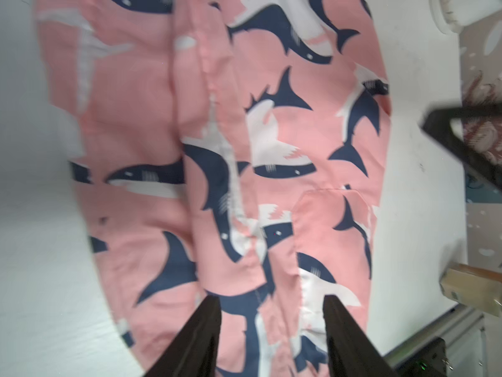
From the fingertips, the distance to the pink shorts at x=222, y=105 comes to 15 cm.
